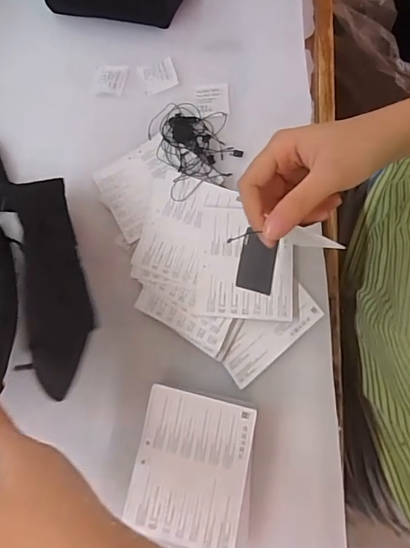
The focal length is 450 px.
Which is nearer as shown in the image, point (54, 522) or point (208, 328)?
point (54, 522)

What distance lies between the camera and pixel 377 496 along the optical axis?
501 mm

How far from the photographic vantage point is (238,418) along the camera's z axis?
426 millimetres

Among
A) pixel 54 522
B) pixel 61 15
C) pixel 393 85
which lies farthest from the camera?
pixel 393 85

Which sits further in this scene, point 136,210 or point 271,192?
point 136,210

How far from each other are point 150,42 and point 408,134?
335mm

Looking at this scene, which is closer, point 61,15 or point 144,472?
point 144,472

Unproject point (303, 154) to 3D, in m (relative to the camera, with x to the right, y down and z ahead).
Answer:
(0.069, -0.084, 0.298)

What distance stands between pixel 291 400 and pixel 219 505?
9.4 cm

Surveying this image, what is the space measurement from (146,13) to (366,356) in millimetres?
437

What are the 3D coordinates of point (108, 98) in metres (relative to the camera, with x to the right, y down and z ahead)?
(-0.114, -0.208, 0.499)

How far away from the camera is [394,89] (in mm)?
639

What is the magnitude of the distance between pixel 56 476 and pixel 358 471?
0.293 meters

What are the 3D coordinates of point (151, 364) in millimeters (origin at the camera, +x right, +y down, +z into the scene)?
(-49, 72, 486)

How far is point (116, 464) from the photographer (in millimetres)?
473

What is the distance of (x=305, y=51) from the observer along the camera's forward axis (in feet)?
1.529

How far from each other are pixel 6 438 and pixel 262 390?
0.213 meters

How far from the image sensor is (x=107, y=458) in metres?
0.472

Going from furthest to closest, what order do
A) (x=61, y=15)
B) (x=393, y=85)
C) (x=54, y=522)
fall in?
(x=393, y=85) → (x=61, y=15) → (x=54, y=522)

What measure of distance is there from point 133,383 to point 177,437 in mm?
73

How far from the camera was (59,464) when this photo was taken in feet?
1.086

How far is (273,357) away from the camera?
0.452 meters

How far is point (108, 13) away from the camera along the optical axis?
47.8cm
